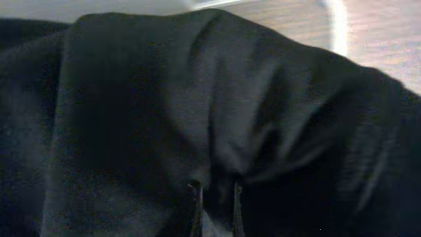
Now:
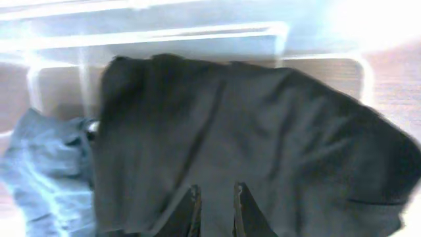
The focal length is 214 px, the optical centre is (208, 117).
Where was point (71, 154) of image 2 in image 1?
out of view
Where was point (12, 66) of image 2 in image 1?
out of view
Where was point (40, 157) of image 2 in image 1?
out of view
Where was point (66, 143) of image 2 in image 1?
out of view
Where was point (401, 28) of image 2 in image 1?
out of view
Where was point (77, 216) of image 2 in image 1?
out of view
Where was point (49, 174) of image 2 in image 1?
out of view
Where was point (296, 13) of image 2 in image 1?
out of view
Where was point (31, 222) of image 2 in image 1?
out of view
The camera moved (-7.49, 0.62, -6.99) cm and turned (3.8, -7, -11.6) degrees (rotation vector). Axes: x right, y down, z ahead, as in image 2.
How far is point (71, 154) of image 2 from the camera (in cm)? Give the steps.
Same point in image 1: out of view, so can't triangulate
Estimated depth ≈ 18.0 cm
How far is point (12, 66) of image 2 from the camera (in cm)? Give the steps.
Same point in image 1: out of view, so can't triangulate
Estimated depth ≈ 26.1 cm
